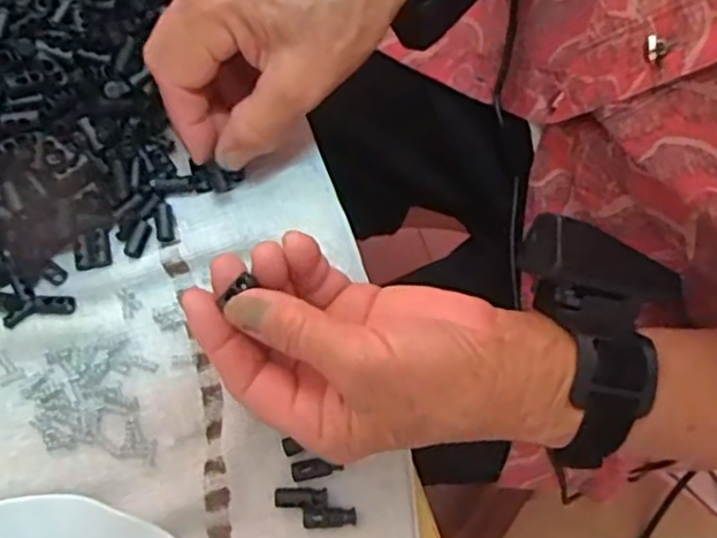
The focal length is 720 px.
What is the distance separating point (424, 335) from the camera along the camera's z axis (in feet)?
0.929

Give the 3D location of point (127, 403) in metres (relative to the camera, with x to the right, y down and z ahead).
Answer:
(-0.113, 0.066, 0.354)

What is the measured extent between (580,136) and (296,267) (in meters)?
0.152

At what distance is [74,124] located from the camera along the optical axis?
35.5 centimetres

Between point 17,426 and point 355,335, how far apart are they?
0.189m

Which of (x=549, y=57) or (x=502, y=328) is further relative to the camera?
(x=549, y=57)

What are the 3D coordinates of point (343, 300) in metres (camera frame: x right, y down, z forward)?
(-0.007, 0.014, 0.325)

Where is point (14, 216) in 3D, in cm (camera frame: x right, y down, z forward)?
(-16.6, -2.5, 35.0)

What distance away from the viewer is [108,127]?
36.4cm

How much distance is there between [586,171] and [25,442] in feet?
0.996

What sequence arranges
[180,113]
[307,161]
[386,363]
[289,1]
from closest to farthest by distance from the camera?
[386,363] → [289,1] → [180,113] → [307,161]

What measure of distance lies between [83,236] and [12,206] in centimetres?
3.6

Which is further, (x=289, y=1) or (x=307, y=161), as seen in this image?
(x=307, y=161)

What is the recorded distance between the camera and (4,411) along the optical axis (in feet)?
1.167

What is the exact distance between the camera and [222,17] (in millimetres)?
296

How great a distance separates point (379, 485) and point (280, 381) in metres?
0.080

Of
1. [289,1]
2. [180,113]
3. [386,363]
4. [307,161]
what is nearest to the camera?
[386,363]

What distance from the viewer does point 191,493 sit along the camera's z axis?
0.338 meters

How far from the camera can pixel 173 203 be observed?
37.3cm

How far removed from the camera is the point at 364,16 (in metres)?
0.309

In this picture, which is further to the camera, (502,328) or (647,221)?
(647,221)

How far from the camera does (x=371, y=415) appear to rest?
0.279 meters

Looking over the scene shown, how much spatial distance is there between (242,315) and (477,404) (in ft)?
0.325
